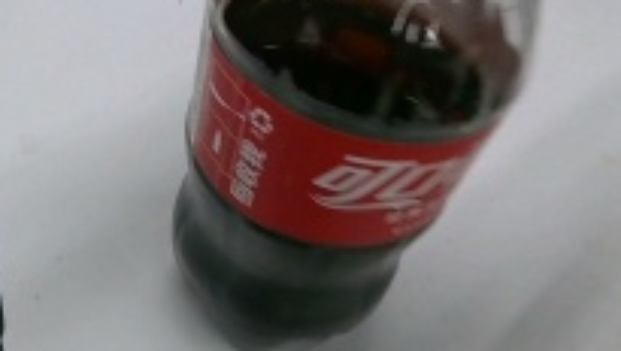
Prompt: What's the depth of point x=289, y=55 in this frame? A rough figure will do.
Response: Close to 111 mm.

Prompt: Distance from point x=552, y=201 to point x=528, y=146? A rough figure will do.
Response: approx 26 mm

Prompt: Say the depth of the bottle at x=343, y=125. A rough figure will do.
Response: Depth: 111 mm.

